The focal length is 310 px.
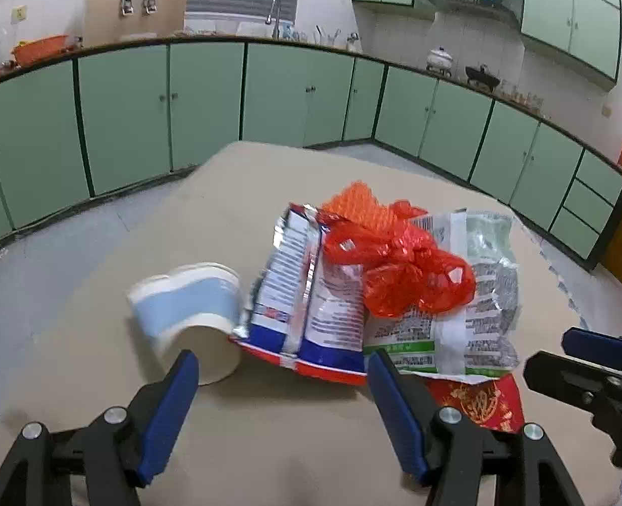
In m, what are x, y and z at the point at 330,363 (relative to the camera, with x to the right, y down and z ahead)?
(0.013, 0.067, 0.179)

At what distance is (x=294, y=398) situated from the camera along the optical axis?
180mm

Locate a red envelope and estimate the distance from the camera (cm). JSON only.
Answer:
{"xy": [478, 402], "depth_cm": 15.3}

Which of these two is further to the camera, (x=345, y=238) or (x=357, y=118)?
(x=357, y=118)

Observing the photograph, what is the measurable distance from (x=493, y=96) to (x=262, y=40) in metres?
1.595

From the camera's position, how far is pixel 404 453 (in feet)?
0.226

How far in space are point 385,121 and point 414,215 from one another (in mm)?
2480

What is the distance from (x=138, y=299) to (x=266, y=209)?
0.207m

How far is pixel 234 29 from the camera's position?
4.255ft

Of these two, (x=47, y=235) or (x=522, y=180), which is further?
(x=522, y=180)

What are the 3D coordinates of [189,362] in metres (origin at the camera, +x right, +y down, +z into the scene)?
(-0.044, 0.040, 0.102)

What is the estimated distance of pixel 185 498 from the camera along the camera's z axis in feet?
0.387

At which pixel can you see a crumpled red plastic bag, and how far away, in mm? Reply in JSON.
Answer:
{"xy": [409, 271], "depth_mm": 185}

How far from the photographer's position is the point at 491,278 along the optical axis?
0.602ft

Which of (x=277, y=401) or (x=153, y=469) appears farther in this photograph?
(x=277, y=401)

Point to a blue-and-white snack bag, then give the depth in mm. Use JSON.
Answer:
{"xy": [312, 295], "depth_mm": 196}

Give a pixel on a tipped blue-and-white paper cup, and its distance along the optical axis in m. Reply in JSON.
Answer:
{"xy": [187, 313], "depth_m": 0.163}

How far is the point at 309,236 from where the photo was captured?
0.715ft

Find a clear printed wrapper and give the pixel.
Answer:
[474, 311]

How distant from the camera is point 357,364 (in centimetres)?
18.4

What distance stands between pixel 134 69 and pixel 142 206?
665 mm

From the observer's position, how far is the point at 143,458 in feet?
0.178

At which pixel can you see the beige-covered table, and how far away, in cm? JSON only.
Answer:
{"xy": [262, 457], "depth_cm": 14.6}
